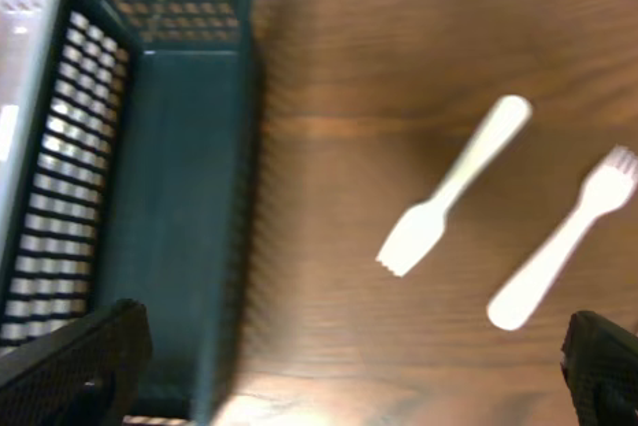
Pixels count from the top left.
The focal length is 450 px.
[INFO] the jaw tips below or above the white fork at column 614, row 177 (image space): below
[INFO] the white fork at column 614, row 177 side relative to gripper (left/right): right
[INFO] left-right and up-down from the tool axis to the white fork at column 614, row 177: 19cm to the right, 6cm down
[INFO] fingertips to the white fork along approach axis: 22cm
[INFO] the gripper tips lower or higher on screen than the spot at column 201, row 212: lower
